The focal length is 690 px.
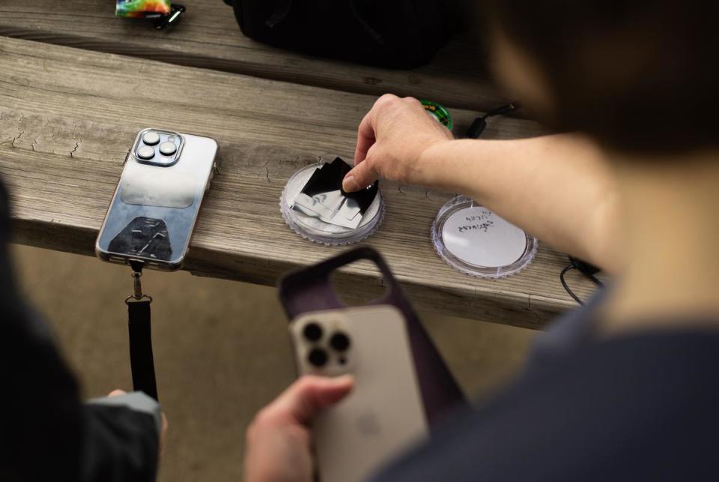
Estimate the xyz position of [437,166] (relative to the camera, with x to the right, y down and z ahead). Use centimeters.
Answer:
(8, -8, 72)

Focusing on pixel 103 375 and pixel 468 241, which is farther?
pixel 103 375

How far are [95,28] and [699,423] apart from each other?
0.89 meters

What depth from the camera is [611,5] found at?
27 centimetres

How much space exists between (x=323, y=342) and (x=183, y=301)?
3.10 feet

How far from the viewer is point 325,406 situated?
0.53 meters

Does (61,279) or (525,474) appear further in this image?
(61,279)

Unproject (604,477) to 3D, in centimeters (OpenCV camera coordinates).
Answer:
(9, 9, 25)

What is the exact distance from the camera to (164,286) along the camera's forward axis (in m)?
1.46

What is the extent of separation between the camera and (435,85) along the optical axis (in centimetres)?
89

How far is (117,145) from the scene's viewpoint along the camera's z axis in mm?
796

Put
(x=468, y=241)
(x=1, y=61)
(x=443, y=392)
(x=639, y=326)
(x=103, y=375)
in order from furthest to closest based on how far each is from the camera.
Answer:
(x=103, y=375) → (x=1, y=61) → (x=468, y=241) → (x=443, y=392) → (x=639, y=326)

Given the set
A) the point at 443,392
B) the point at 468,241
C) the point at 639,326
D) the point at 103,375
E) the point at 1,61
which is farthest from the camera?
the point at 103,375

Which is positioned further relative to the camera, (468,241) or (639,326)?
(468,241)

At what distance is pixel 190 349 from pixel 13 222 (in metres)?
0.69

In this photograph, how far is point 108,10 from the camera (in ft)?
3.06

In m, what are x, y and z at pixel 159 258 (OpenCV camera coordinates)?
(-0.21, 0.02, 0.71)

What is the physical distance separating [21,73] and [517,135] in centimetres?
62

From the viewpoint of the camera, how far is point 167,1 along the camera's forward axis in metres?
0.92

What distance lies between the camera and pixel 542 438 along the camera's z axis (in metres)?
0.26

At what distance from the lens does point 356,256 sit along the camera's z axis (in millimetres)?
631

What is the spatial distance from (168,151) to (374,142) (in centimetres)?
23

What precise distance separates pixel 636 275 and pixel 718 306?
0.13ft
